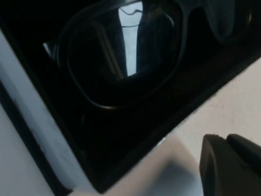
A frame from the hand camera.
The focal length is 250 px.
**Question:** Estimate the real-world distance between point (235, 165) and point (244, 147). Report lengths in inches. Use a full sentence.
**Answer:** The distance separating point (235, 165) and point (244, 147) is roughly 0.8 inches.

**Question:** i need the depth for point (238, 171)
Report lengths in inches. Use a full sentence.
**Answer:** Measured from the camera, point (238, 171) is 2.8 inches away.

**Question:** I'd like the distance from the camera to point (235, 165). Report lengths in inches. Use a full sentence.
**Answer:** From the viewpoint of this photo, point (235, 165) is 3.0 inches away.

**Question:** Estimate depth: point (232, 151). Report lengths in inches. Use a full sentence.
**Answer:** The camera is separated from point (232, 151) by 3.5 inches.

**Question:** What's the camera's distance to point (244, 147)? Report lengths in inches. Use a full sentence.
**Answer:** In this image, the depth of point (244, 147) is roughly 3.7 inches.

